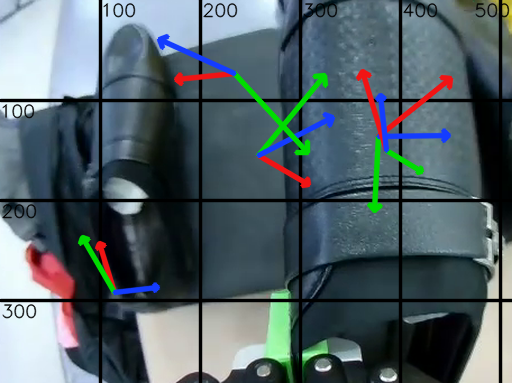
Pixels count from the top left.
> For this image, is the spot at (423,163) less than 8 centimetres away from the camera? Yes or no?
No
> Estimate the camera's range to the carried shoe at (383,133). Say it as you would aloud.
Twelve centimetres
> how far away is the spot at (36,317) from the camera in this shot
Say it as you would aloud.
One hundred forty-eight centimetres
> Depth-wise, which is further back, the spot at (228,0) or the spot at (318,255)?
The spot at (228,0)
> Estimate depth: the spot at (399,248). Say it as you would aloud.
Eleven centimetres
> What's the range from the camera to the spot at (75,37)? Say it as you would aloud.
One hundred seventy-nine centimetres
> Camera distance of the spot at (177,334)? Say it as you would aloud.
Forty-five centimetres
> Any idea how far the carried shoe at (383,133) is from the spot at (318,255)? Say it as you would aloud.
Four centimetres
